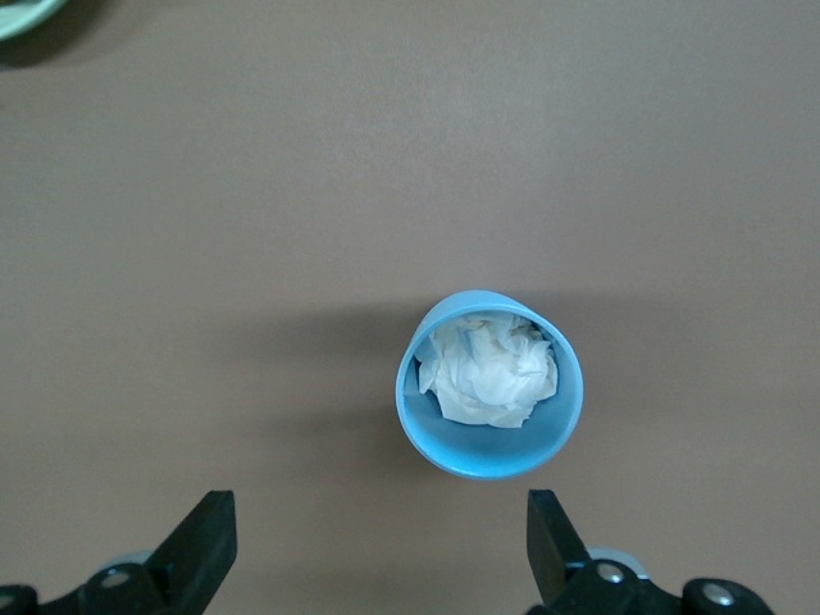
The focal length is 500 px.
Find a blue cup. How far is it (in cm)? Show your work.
Pixel: (474, 451)
Opposite edges: (449, 470), (530, 309)
Apparent span = sqrt((530 - 449)^2 + (470 - 309)^2) = 180 px
Physical span: about 7.8 cm
Distance = focal length * physical span / apparent span = 500 * 7.8 / 180 = 21.7 cm
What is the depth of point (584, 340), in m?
0.307
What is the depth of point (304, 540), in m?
0.340
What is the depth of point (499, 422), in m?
0.250
